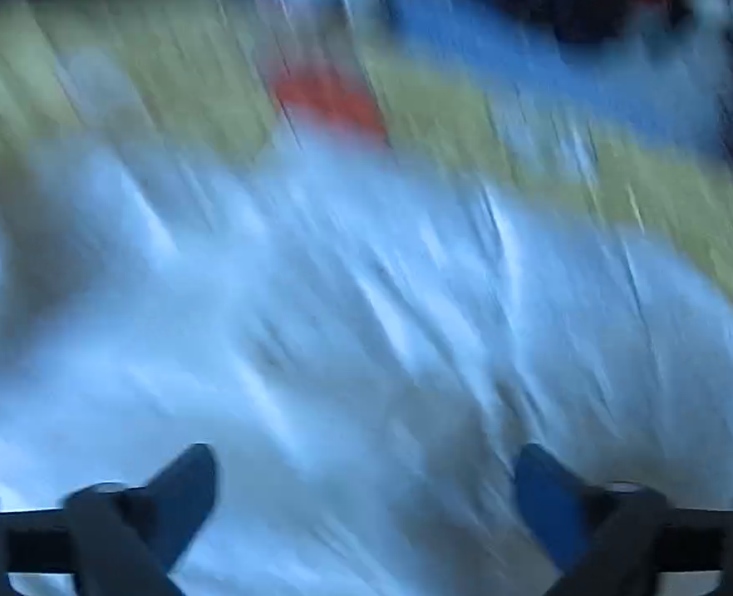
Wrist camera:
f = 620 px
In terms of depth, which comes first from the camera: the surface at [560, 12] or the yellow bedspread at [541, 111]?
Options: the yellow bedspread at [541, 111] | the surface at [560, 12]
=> the yellow bedspread at [541, 111]
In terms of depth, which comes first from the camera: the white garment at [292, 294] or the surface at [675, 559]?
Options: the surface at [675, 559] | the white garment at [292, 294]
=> the surface at [675, 559]
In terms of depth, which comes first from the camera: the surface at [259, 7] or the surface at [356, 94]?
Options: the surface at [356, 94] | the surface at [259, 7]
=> the surface at [356, 94]
